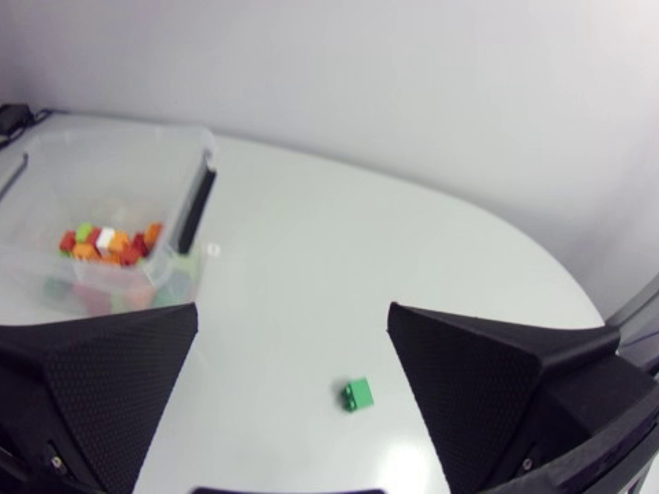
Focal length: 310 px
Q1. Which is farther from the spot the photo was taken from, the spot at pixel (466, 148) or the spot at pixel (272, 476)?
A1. spot at pixel (466, 148)

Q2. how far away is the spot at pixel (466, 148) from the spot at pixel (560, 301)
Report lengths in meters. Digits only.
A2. 0.326

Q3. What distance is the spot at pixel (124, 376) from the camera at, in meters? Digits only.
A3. 0.054

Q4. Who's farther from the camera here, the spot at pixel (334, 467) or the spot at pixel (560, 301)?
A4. spot at pixel (560, 301)

